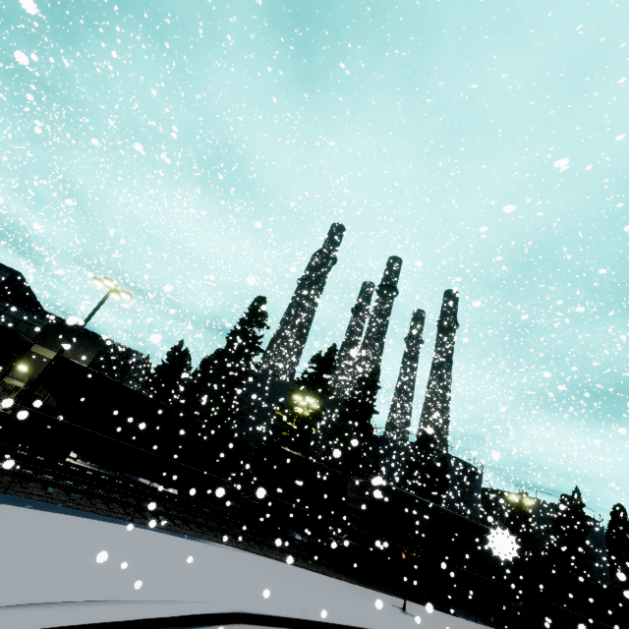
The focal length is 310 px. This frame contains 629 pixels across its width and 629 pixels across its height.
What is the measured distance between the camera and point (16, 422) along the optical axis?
13398 millimetres

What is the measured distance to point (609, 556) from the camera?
4866 centimetres

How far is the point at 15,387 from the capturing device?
20.6 meters

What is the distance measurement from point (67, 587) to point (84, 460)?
64.8ft

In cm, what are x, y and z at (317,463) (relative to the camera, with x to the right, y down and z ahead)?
(24, 1036, 2188)

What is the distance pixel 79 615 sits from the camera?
4.41 metres

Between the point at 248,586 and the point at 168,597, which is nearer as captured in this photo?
the point at 168,597

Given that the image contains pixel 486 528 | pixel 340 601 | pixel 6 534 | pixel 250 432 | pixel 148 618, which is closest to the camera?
pixel 148 618

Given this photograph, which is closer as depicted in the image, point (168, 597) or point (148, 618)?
point (148, 618)

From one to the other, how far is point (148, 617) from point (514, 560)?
26827 mm

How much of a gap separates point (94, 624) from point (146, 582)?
1.96 meters

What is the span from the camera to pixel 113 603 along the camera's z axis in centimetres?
505

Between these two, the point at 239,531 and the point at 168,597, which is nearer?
the point at 168,597

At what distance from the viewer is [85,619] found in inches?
173

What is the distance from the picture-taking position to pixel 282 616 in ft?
24.7

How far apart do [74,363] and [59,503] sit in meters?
7.01

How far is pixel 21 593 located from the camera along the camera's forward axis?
4480 mm

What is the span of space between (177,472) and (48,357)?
13098 mm

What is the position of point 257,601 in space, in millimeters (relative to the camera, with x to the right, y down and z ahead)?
(-1419, 7095, 7762)

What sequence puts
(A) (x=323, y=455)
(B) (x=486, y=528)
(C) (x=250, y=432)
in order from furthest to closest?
1. (C) (x=250, y=432)
2. (A) (x=323, y=455)
3. (B) (x=486, y=528)

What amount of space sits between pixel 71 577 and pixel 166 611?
176 cm

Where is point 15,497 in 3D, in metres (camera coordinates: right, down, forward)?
(-9.46, 5.79, 9.94)

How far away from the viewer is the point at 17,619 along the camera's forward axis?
12.6 ft
